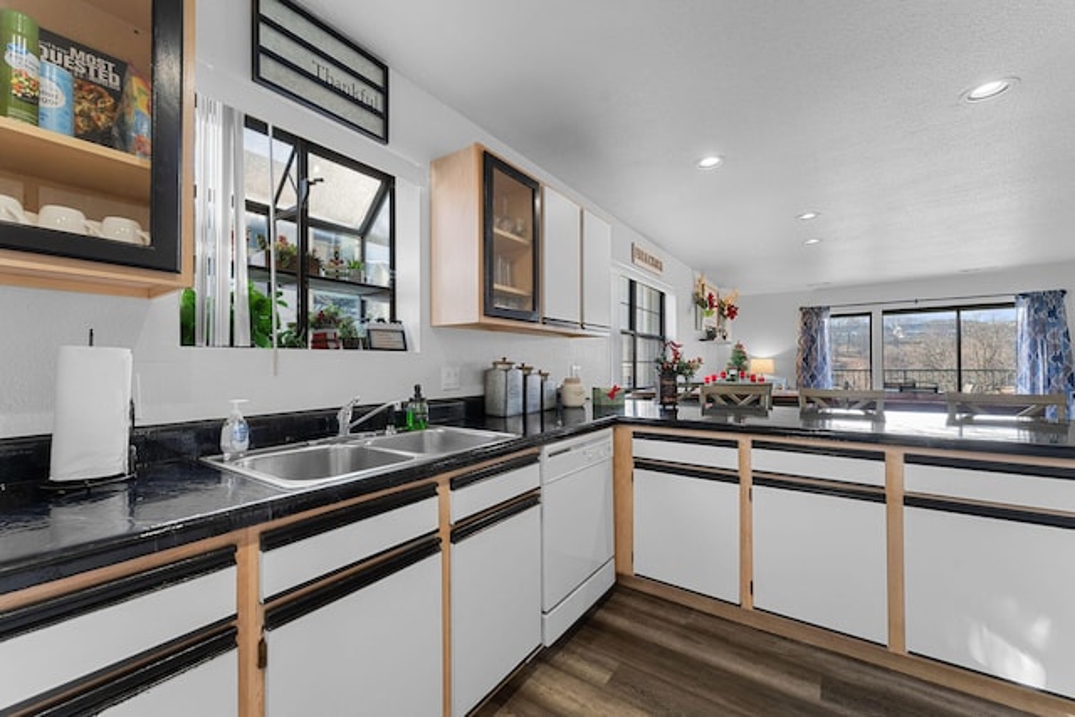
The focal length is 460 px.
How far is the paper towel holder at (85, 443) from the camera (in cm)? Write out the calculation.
Opposite edges: (81, 386), (81, 485)
True span ≈ 22.4 cm
Span in the image = 485 - 386 = 99 px
Distance = focal length · true span / span in the image = 460 · 22.4 / 99 = 104.1 cm
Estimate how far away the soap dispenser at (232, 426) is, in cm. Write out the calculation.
Opposite edges: (234, 398), (234, 460)
True span ≈ 17.5 cm
Span in the image = 460 - 398 = 62 px
Distance = focal length · true span / span in the image = 460 · 17.5 / 62 = 129.8 cm
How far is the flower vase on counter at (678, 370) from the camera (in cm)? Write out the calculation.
Opposite edges: (698, 357), (667, 409)
True span ≈ 36.3 cm
Span in the image = √((698 - 667)² + (409 - 357)²) = 61 px
Distance = focal length · true span / span in the image = 460 · 36.3 / 61 = 273.7 cm
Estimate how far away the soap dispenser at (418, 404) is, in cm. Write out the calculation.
Opposite edges: (417, 383), (417, 430)
True span ≈ 19.5 cm
Span in the image = 430 - 383 = 47 px
Distance = focal length · true span / span in the image = 460 · 19.5 / 47 = 190.9 cm
